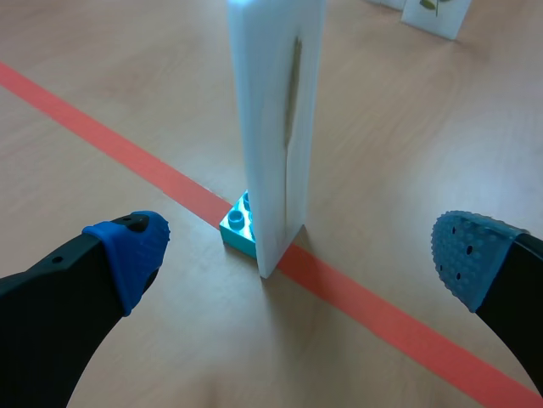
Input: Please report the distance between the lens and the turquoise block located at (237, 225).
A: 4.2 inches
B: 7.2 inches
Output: B
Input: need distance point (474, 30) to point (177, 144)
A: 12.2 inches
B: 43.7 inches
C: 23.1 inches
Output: A
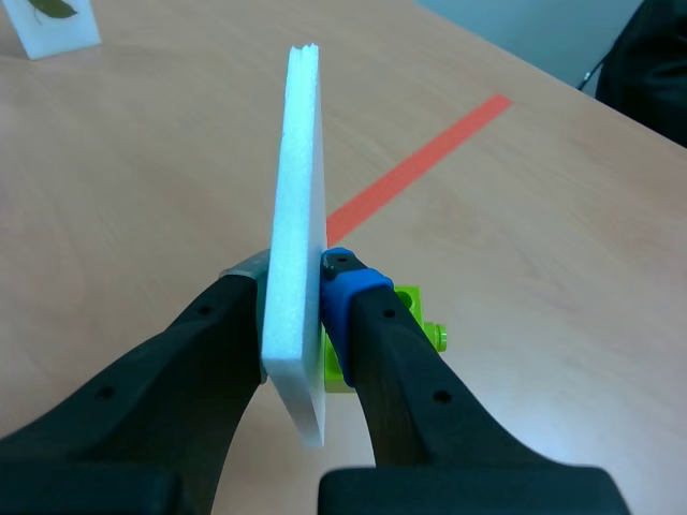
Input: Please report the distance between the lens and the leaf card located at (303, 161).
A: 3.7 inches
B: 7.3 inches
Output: A
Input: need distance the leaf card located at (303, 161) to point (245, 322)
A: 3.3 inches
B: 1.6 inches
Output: B
